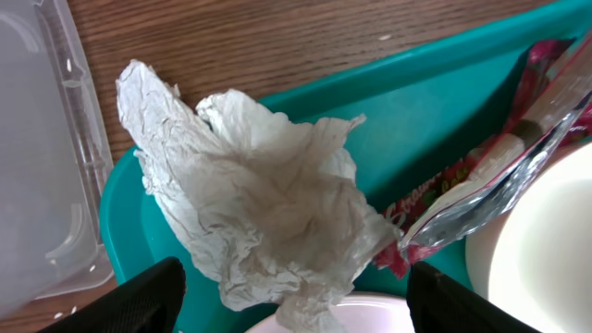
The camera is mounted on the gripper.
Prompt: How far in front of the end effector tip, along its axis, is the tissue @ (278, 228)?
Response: ~0.037 metres

